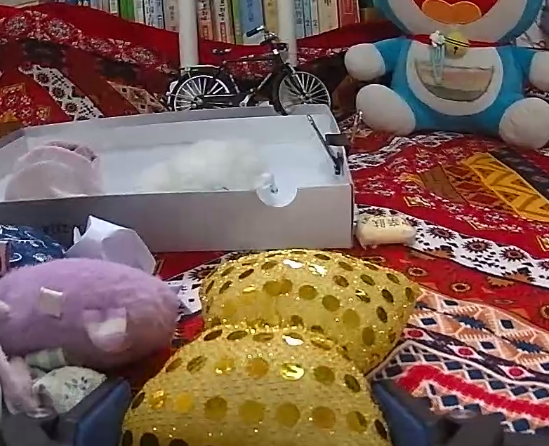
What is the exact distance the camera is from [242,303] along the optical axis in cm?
15.9

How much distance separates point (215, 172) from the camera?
277mm

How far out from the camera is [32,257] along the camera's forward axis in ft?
0.642

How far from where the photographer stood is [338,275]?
165mm

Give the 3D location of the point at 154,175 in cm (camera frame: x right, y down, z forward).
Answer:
(-6.8, -2.7, 29.1)

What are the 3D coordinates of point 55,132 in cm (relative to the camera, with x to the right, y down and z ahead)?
(-21.1, -9.1, 47.4)

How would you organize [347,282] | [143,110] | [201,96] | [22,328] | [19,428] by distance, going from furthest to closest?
[143,110]
[201,96]
[347,282]
[22,328]
[19,428]

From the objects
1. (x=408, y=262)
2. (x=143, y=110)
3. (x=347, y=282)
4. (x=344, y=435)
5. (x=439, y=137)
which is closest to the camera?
(x=344, y=435)

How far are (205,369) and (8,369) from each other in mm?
58

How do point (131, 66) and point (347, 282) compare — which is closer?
point (347, 282)

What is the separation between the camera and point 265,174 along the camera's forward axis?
0.940 feet

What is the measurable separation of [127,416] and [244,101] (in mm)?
451

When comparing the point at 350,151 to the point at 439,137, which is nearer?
the point at 350,151

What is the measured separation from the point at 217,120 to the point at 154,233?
0.226m

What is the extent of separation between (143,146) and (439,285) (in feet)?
1.083

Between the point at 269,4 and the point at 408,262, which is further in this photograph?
the point at 269,4

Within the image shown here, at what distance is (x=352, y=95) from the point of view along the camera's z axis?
586 millimetres

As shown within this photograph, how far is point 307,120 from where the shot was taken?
0.463 metres

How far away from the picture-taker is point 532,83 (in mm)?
460

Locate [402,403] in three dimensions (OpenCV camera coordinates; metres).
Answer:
(0.030, 0.041, 0.113)

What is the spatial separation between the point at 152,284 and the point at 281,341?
6.5 centimetres

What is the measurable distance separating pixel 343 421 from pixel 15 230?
0.541ft

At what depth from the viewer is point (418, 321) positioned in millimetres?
203
